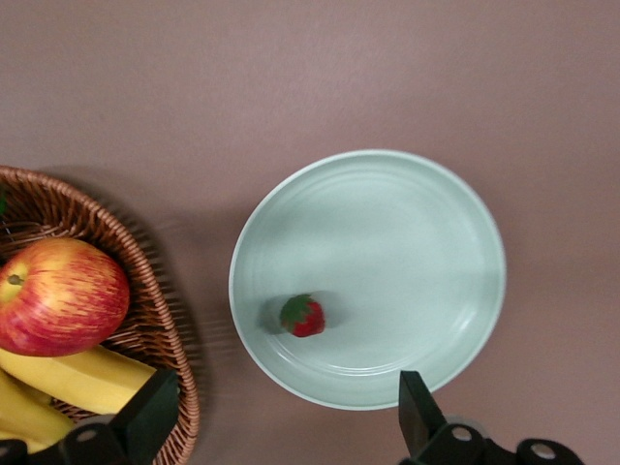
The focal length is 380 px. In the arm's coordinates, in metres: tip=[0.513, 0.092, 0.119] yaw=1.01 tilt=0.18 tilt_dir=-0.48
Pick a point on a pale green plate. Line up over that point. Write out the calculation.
Pale green plate: at (375, 232)
Going straight down, the gripper lands at: (296, 274)
Offset right in the picture ≈ 0.059 m
Offset up in the picture ≈ 0.031 m
Picture right, in the arm's axes = (cos(yaw), sin(yaw)) = (cos(1.01), sin(1.01)) = (0.532, 0.847)
Picture up, in the arm's axes = (-sin(yaw), cos(yaw)) = (-0.847, 0.532)
Move = offset right · picture right + offset up · picture up = 0.059 · (0.532, 0.847) + 0.031 · (-0.847, 0.532) = (0.005, 0.066) m
Goal = tip + move = (0.513, 0.092) + (0.005, 0.066) = (0.518, 0.158) m
Distance to move = √(0.005² + 0.066²) = 0.066 m
Lined up before the move (within 0.02 m)? 0.066 ≥ 0.02, so no
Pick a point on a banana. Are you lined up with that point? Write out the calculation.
Banana: at (95, 380)
Going straight down, the gripper lands at: (296, 274)
Offset right in the picture ≈ -0.138 m
Offset up in the picture ≈ -0.055 m
Picture right, in the arm's axes = (cos(yaw), sin(yaw)) = (cos(1.01), sin(1.01)) = (0.532, 0.847)
Picture up, in the arm's axes = (-sin(yaw), cos(yaw)) = (-0.847, 0.532)
Move = offset right · picture right + offset up · picture up = -0.138 · (0.532, 0.847) + (-0.055) · (-0.847, 0.532) = (-0.027, -0.146) m
Goal = tip + move = (0.513, 0.092) + (-0.027, -0.146) = (0.486, -0.054) m
Distance to move = √((-0.027)² + (-0.146)²) = 0.148 m
Lined up (within 0.02 m)? 0.148 ≥ 0.02, so no
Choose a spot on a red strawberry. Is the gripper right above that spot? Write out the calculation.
Red strawberry: at (302, 319)
Going straight down, the gripper lands at: (296, 274)
Offset right in the picture ≈ 0.005 m
Offset up in the picture ≈ -0.024 m
Picture right, in the arm's axes = (cos(yaw), sin(yaw)) = (cos(1.01), sin(1.01)) = (0.532, 0.847)
Picture up, in the arm's axes = (-sin(yaw), cos(yaw)) = (-0.847, 0.532)
Move = offset right · picture right + offset up · picture up = 0.005 · (0.532, 0.847) + (-0.024) · (-0.847, 0.532) = (0.023, -0.009) m
Goal = tip + move = (0.513, 0.092) + (0.023, -0.009) = (0.536, 0.083) m
Distance to move = √(0.023² + (-0.009)²) = 0.025 m
Lined up (within 0.02 m)? 0.025 ≥ 0.02, so no
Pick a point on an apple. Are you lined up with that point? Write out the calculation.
Apple: at (63, 290)
Going straight down, the gripper lands at: (296, 274)
Offset right in the picture ≈ -0.130 m
Offset up in the picture ≈ 0.021 m (as if seen from straight overhead; perspective puts the point's pixel below the landing spot)
Picture right, in the arm's axes = (cos(yaw), sin(yaw)) = (cos(1.01), sin(1.01)) = (0.532, 0.847)
Picture up, in the arm's axes = (-sin(yaw), cos(yaw)) = (-0.847, 0.532)
Move = offset right · picture right + offset up · picture up = -0.130 · (0.532, 0.847) + 0.021 · (-0.847, 0.532) = (-0.087, -0.099) m
Goal = tip + move = (0.513, 0.092) + (-0.087, -0.099) = (0.426, -0.007) m
Distance to move = √((-0.087)² + (-0.099)²) = 0.132 m
Lined up (within 0.02 m)? 0.132 ≥ 0.02, so no
